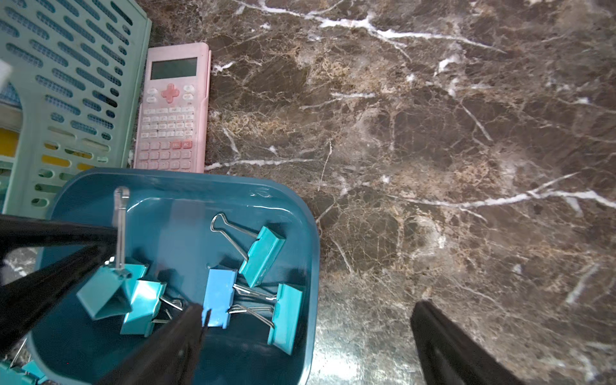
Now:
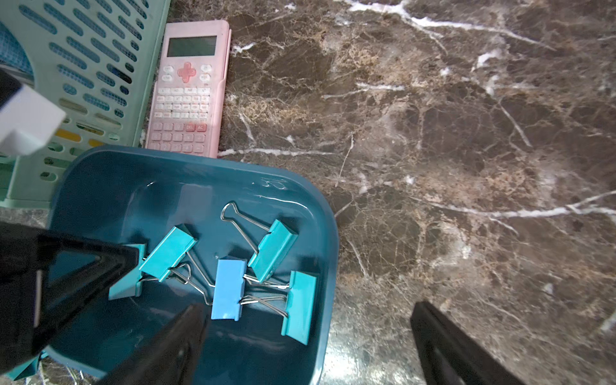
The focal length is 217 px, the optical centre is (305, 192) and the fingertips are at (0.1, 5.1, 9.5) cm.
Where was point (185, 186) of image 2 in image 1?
[174, 201]
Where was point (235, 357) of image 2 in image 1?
[229, 364]
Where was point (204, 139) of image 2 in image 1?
[190, 155]
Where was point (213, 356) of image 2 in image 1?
[209, 362]
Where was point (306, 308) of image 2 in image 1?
[291, 319]
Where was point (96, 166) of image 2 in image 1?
[86, 188]
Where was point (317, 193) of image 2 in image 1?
[297, 198]
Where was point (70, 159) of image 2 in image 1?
[60, 184]
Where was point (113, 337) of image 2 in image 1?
[107, 355]
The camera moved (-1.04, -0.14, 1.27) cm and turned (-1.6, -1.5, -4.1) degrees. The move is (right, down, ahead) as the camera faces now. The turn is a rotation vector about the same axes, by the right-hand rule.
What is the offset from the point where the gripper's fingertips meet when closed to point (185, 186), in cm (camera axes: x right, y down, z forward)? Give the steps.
Match in image 1: (174, 201)
Lens distortion: small
Corrected for the turn = (174, 201) rotated by (1.6, 1.5, 4.1) degrees = (182, 186)
Disparity in x = 182 − 185 = -3 px, too small to triangulate
Depth ≈ 23.7 cm
Right of the camera = (x − centre x) × depth ÷ focal length = (185 − 305) × 23.7 ÷ 217 = -13.1 cm
Down from the camera = (y − centre y) × depth ÷ focal length = (186 − 192) × 23.7 ÷ 217 = -0.7 cm
Offset = (right, down, depth) − fingertips = (-13.1, -0.7, 23.7) − (0.1, 5.1, 9.5) = (-13.2, -5.8, 14.2) cm
Is that point where the fingertips would close? no
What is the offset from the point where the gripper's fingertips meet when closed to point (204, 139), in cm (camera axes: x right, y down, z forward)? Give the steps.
Match in image 1: (190, 155)
Lens distortion: small
Corrected for the turn = (190, 155) rotated by (1.6, 1.5, 4.1) degrees = (200, 141)
Disparity in x = 200 − 204 = -4 px, too small to triangulate
Depth ≈ 22.5 cm
Right of the camera ≈ -10.5 cm
Down from the camera ≈ -5.2 cm
Offset = (right, down, depth) − fingertips = (-10.5, -5.2, 22.5) − (0.1, 5.1, 9.5) = (-10.6, -10.3, 13.0) cm
Is that point where the fingertips would close? no
